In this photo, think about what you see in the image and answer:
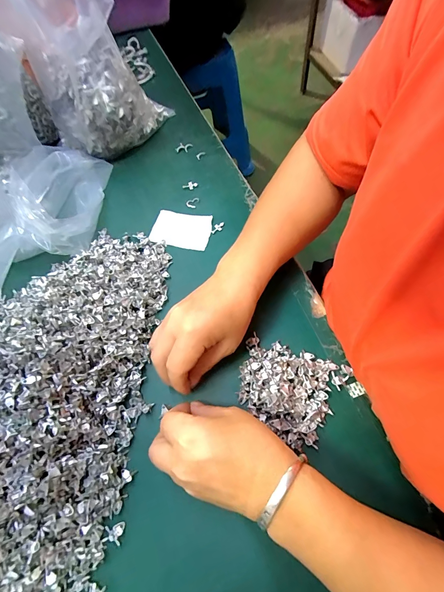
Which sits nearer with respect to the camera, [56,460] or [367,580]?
[367,580]

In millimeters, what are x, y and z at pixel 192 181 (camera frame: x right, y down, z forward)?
(-42, -162, 429)

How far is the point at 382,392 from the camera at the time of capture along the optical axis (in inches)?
8.40

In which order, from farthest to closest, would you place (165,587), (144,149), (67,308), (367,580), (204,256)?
(144,149) → (204,256) → (67,308) → (165,587) → (367,580)

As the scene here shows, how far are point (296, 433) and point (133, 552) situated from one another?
0.169 metres

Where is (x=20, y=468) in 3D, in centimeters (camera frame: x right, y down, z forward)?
(-15.4, 13.3, 22.6)

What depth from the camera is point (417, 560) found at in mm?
165

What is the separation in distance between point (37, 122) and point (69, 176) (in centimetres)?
12.1

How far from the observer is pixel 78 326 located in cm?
28.4

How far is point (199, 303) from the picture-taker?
0.261m

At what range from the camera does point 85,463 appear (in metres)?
0.243

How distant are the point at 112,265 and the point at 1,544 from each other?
0.836 ft

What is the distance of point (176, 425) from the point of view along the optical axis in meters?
0.221

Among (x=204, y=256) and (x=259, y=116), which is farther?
(x=259, y=116)

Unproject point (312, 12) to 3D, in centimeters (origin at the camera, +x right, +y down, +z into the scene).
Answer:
(37.1, -115.6, 124.2)

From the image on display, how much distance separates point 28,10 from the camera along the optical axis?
360 mm

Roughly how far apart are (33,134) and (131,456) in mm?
461

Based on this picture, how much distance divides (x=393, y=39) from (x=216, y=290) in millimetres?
210

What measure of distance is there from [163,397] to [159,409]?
0.039 feet

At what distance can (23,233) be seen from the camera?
345 mm

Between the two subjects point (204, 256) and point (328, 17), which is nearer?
point (204, 256)

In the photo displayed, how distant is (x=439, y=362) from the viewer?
16.3cm

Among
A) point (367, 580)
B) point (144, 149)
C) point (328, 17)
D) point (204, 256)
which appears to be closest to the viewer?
point (367, 580)
